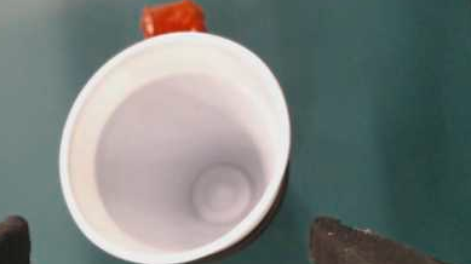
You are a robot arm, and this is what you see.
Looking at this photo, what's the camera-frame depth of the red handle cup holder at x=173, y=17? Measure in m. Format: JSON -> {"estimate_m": 0.268}
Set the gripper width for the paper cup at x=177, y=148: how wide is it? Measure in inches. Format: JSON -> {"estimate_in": 2.9}
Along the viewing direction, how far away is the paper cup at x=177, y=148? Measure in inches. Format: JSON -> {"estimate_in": 11.8}
